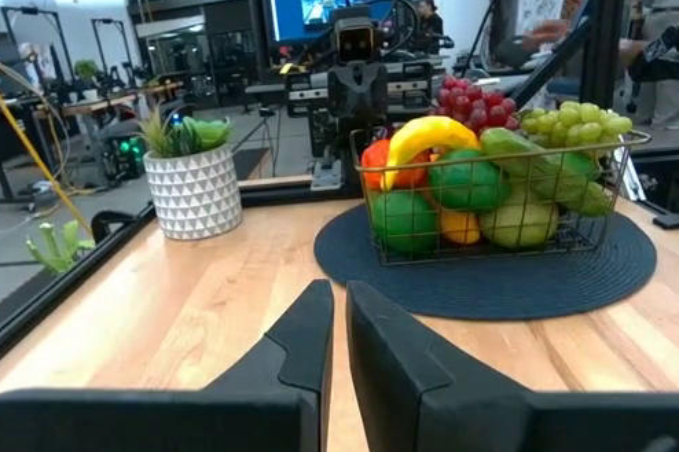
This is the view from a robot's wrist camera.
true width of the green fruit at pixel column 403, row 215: 7.1cm
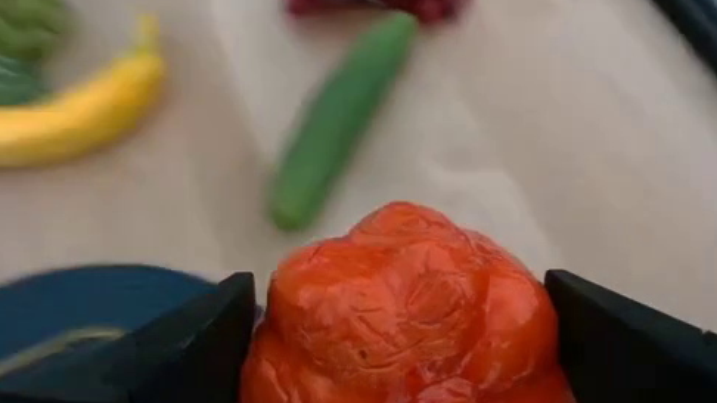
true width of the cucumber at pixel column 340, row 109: 3.7cm
